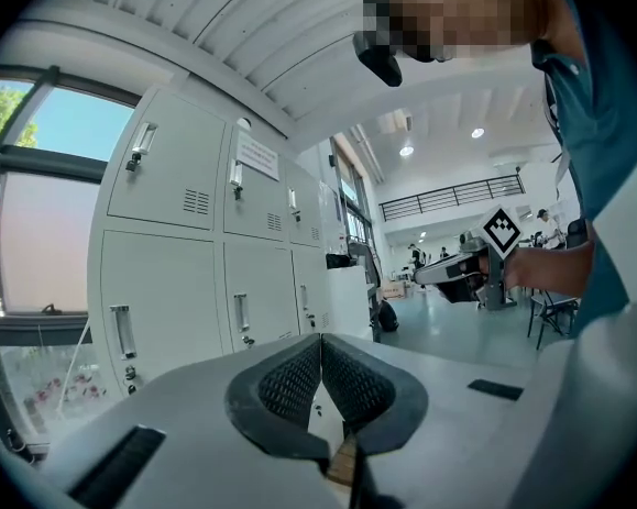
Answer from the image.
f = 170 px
Input: what is distance of pixel (x=261, y=163) to the camera
Use metres. Roughly is fine.
Output: 0.6m
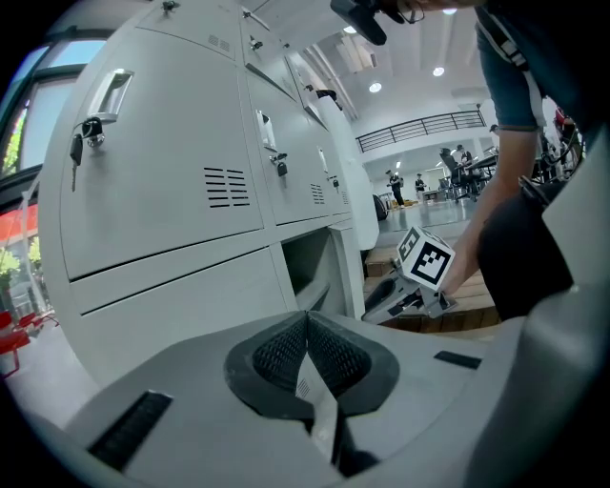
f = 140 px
Input: what is distance of pixel (x=403, y=173) to the camera
Use metres. Roughly is fine.
Output: 6.7m
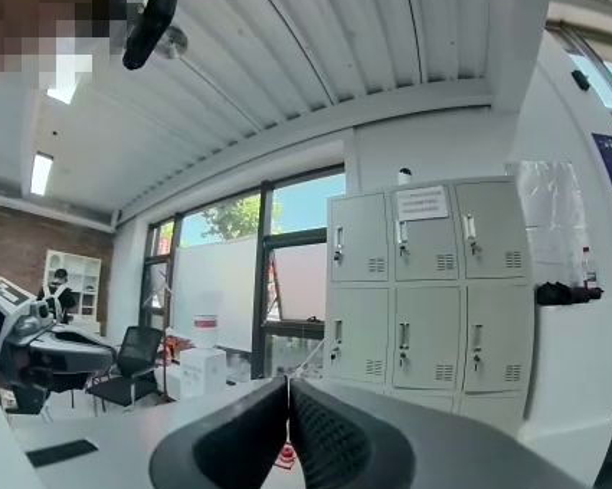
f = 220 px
Input: what is distance of pixel (x=141, y=351) to the camera
Use metres. Roughly is fine.
Output: 1.7m
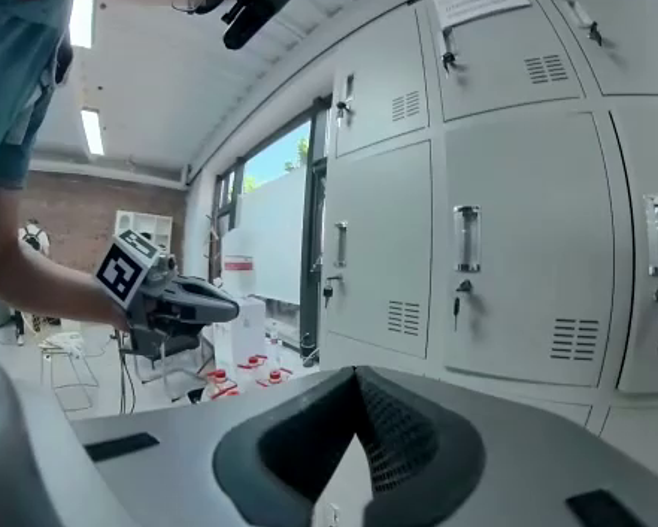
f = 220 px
Input: what is distance of pixel (x=237, y=347) to the camera
Use metres. Roughly is fine.
Output: 1.5m
